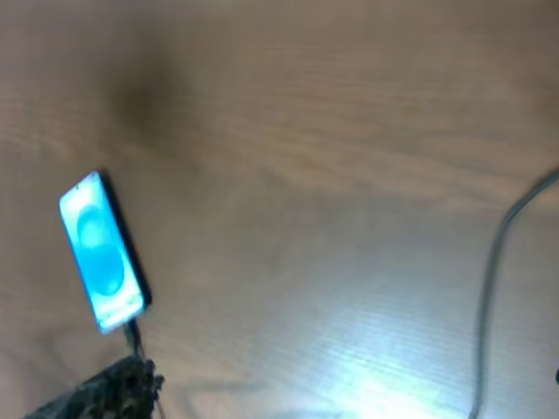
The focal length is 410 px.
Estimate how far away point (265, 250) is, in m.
0.367
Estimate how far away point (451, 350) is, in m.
0.306
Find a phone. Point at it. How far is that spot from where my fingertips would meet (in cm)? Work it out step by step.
Where the fingertips would meet: at (340, 377), depth ≈ 9.5 cm
Phone: at (118, 293), depth ≈ 42.0 cm
Ahead = object depth - fingertip depth = 42.0 - 9.5 = 32.5 cm
Right of the fingertips ≈ -22.8 cm
Down from the fingertips ≈ 3.4 cm
Total distance = √(ahead² + right² + down²) = √(32.5² + (-22.8)² + 3.4²) = 39.8 cm
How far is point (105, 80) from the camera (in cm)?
44.3
